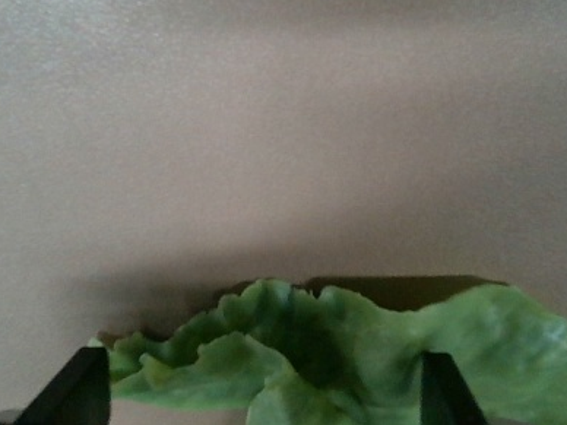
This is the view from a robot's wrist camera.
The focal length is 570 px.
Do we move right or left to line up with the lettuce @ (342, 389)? The lettuce @ (342, 389)? right.
